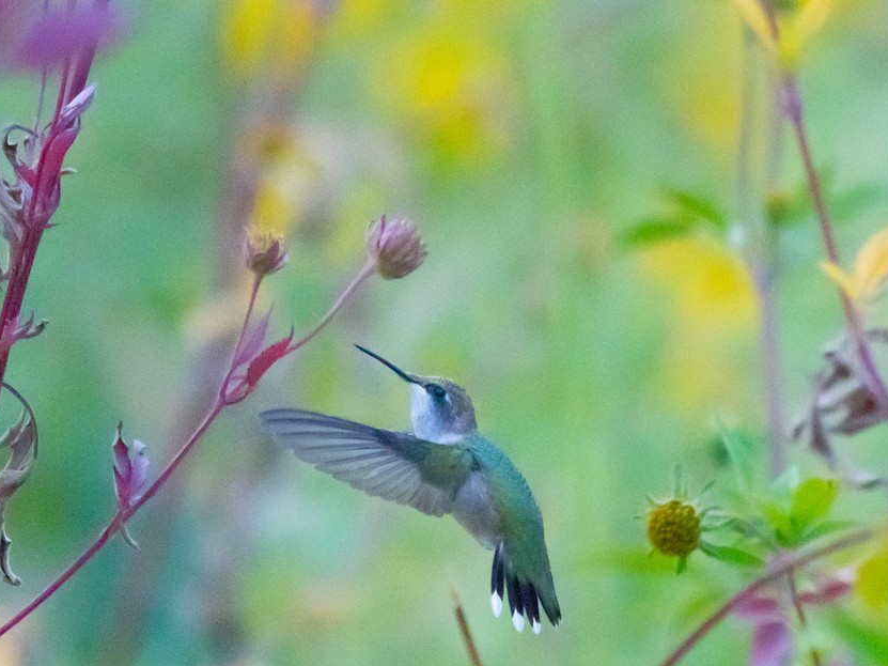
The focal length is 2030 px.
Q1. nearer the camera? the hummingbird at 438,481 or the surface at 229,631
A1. the hummingbird at 438,481

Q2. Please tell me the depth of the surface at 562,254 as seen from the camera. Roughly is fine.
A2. 75 cm

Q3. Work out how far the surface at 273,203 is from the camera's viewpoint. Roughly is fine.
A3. 78 cm

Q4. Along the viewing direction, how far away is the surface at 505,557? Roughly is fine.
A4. 54 cm

